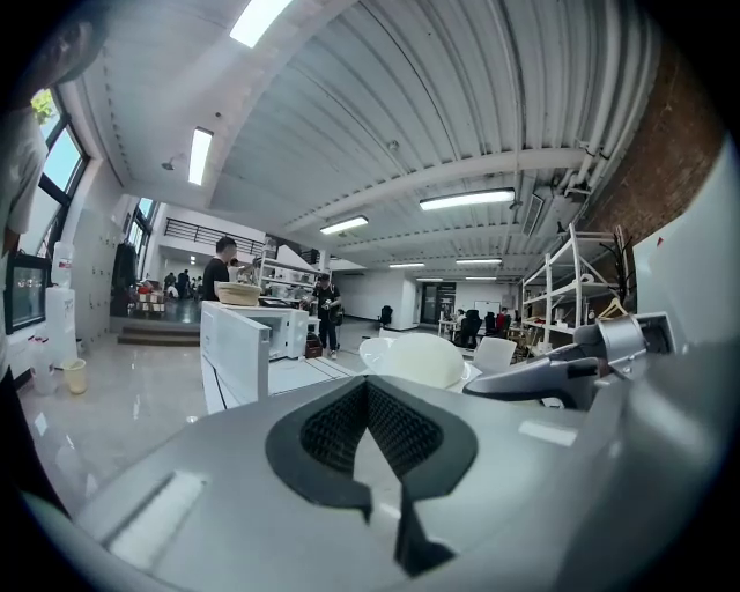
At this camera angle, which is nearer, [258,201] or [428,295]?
[258,201]

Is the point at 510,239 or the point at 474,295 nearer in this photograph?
the point at 510,239

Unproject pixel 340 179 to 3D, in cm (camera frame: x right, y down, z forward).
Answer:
(-38.6, -165.7, 225.4)

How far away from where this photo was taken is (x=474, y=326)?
3.181m

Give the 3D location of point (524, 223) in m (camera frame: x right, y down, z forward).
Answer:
(2.966, -1.322, 2.495)

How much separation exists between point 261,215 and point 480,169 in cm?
404.4

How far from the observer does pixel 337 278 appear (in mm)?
6315

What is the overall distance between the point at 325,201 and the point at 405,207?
142.0cm

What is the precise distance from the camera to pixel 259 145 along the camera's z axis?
149.1cm

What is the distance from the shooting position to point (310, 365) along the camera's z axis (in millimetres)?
793

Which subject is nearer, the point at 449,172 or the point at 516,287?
the point at 449,172

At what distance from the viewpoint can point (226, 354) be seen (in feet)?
1.471

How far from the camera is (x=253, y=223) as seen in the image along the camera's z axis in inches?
132.39

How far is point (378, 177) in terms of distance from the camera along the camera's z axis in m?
2.150

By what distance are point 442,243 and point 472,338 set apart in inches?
96.21

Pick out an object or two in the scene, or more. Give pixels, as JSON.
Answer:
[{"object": "food", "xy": [423, 357]}]

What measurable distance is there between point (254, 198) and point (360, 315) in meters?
4.512

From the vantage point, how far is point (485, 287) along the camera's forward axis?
5.069m
